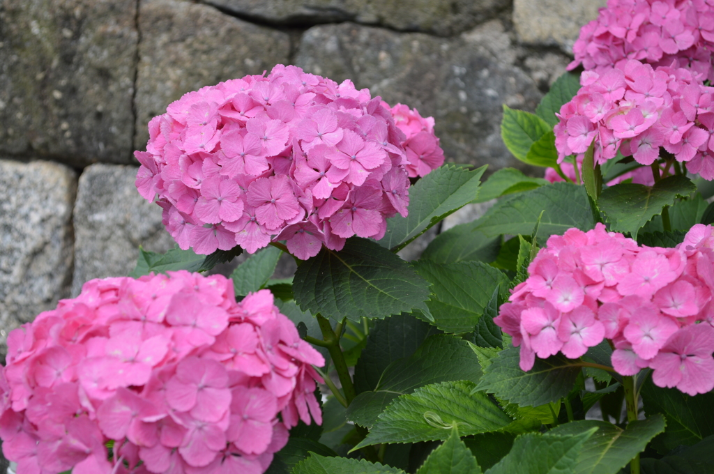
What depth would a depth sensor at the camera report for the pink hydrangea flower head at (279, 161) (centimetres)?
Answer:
Approx. 48.8 centimeters.
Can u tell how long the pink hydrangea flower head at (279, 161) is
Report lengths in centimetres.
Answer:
Approx. 18.4 centimeters.
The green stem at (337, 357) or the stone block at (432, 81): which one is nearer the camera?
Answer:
The green stem.
